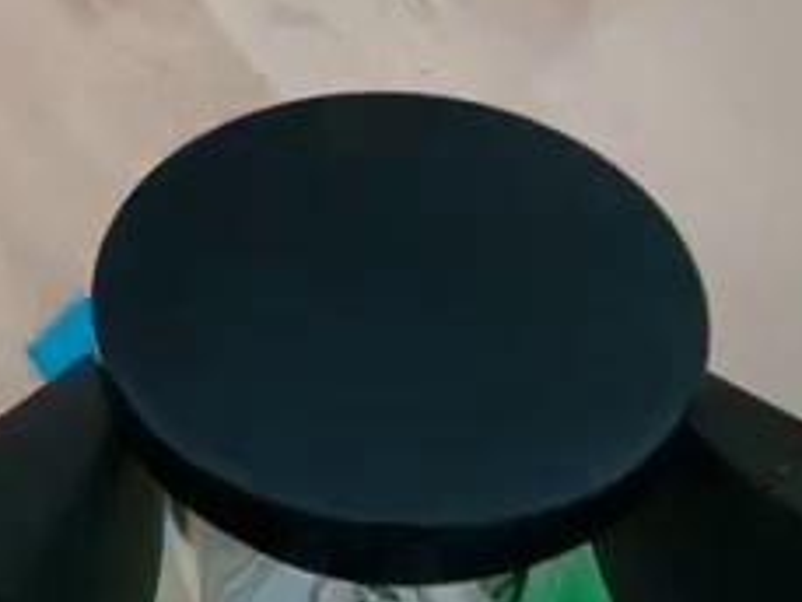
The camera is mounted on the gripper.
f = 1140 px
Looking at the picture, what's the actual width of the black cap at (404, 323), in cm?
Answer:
Probably around 4.3 cm.
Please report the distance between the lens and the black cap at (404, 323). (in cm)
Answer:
Estimated at 8.2 cm.
